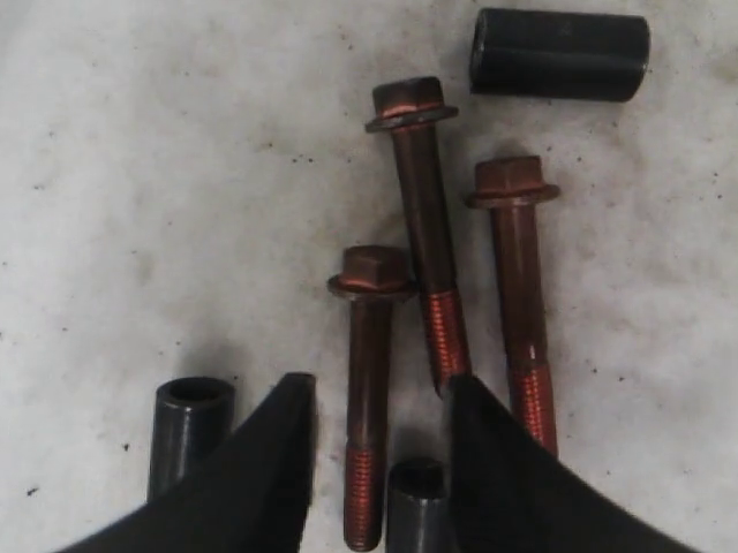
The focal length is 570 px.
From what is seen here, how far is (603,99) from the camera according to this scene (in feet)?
0.408

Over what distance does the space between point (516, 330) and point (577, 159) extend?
1.66 inches

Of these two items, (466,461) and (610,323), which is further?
(610,323)

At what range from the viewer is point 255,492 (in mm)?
83

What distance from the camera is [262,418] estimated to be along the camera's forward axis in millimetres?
94

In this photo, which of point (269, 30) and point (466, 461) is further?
point (269, 30)

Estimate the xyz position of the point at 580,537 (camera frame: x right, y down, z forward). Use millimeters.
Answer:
(23, 32, 63)

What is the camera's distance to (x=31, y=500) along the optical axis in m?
0.152

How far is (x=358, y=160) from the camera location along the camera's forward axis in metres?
0.136

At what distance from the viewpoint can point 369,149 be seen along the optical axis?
13.5 cm

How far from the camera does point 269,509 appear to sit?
0.093 metres

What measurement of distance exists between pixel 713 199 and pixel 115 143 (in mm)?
141

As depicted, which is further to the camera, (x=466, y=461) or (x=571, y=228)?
(x=571, y=228)

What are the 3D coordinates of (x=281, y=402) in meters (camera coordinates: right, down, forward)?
(-0.016, 0.027, 0.101)

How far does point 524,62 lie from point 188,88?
0.077m

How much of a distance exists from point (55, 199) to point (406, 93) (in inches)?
3.55

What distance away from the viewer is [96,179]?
14.0cm

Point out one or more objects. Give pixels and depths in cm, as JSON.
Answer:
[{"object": "short bolt", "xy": [370, 346], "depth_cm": 13.1}, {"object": "long bolt", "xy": [421, 232], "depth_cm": 12.7}]
